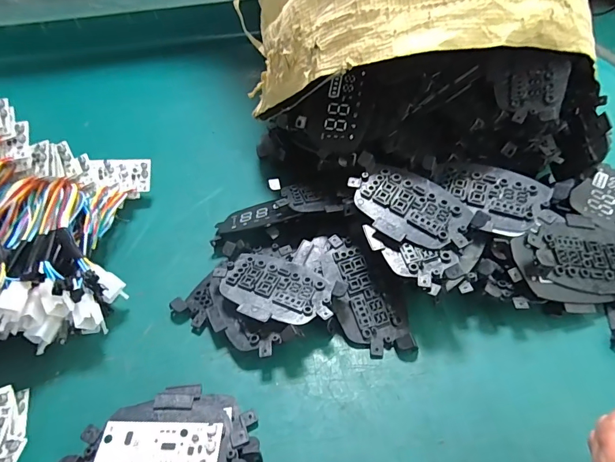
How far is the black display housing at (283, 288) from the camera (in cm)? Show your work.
Endpoints: (219, 285), (332, 312)
Physical size ≈ 10.1 cm
Apparent size = sqrt((332 - 219)^2 + (312 - 285)^2) = 116 px
Focal length ≈ 410 px
Depth = focal length * physical size / apparent size = 410 * 10.1 / 116 = 35.7 cm
